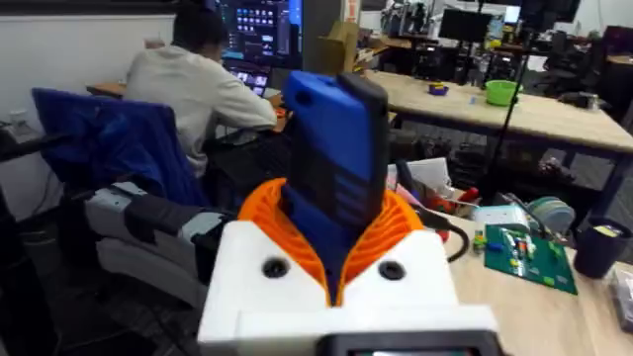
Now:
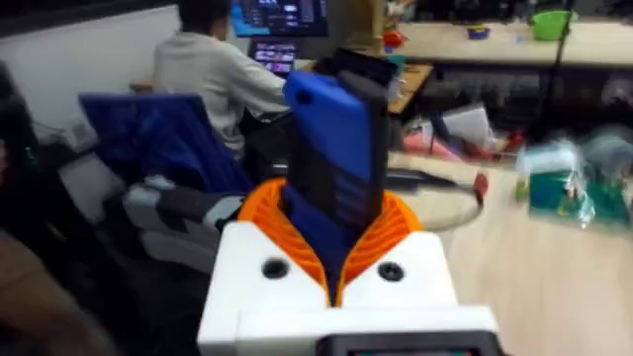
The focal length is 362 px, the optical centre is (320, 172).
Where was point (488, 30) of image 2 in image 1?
[446, 88]
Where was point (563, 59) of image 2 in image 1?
[510, 124]
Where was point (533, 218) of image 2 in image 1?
[489, 266]
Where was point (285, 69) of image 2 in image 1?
[258, 93]
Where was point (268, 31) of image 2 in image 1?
[242, 56]
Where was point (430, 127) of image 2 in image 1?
[395, 169]
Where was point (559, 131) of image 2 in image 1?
[502, 188]
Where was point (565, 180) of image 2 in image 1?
[516, 233]
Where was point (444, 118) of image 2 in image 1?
[408, 162]
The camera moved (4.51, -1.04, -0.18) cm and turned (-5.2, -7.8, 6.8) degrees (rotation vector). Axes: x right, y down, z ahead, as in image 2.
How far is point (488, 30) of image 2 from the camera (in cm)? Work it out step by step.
Match in image 1: (446, 88)
Lens distortion: small
Without the rotation = (446, 88) rotated by (5.2, 7.8, -6.8) degrees = (495, 28)
Parallax in x = 495 - 488 = 7 px, too small to triangulate
Depth by eye ≈ 233.8 cm
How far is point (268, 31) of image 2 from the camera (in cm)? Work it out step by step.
Match in image 1: (242, 56)
Lens distortion: small
Without the rotation = (242, 56) rotated by (5.2, 7.8, -6.8) degrees = (275, 29)
Parallax in x = 275 - 268 = 7 px, too small to triangulate
Depth by eye ≈ 196.0 cm
